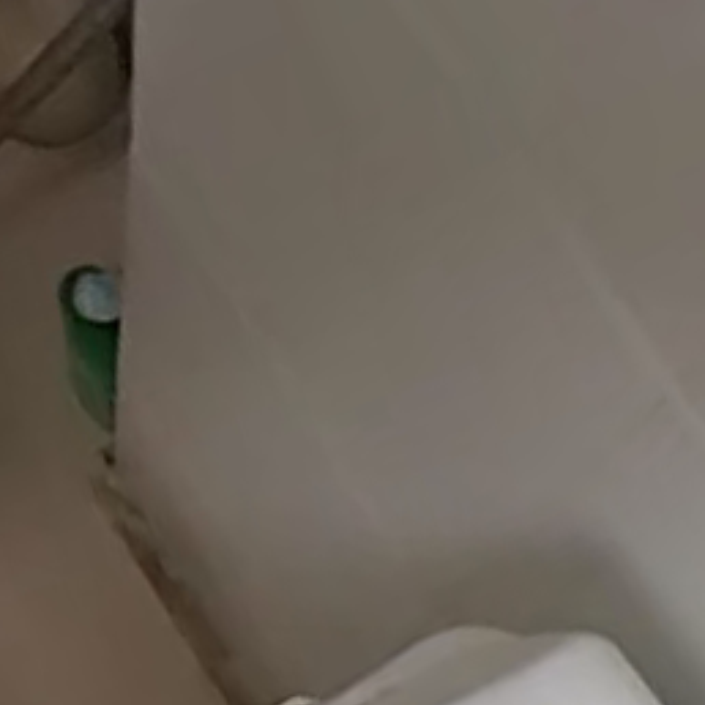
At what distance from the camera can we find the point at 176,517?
1200 millimetres

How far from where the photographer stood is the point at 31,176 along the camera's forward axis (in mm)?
1365

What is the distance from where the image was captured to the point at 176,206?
845 millimetres

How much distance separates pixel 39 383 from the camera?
4.009ft

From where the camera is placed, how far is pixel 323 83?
31.49 inches

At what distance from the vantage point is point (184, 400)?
3.776 ft

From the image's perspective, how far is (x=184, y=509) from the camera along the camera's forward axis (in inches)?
46.90

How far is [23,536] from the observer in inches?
48.26
